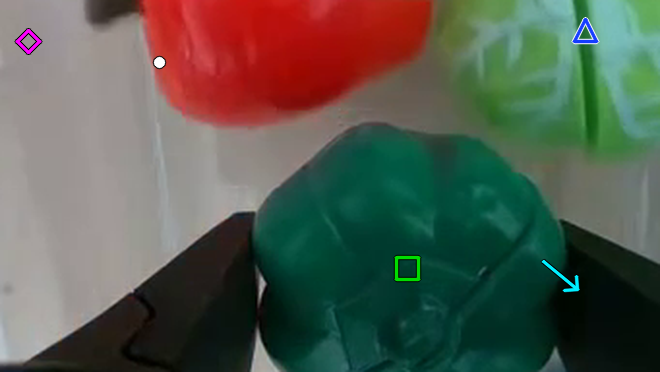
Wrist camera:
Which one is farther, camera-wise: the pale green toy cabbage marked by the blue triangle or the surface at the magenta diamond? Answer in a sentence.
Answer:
The surface at the magenta diamond is the farther one.
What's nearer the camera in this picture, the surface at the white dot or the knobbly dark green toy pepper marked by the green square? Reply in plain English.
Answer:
The knobbly dark green toy pepper marked by the green square.
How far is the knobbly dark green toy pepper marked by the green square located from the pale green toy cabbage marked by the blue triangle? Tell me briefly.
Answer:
55 millimetres
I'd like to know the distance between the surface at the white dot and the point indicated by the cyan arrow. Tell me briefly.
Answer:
Around 78 millimetres, point to point.
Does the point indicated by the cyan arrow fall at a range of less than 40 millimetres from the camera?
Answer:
no
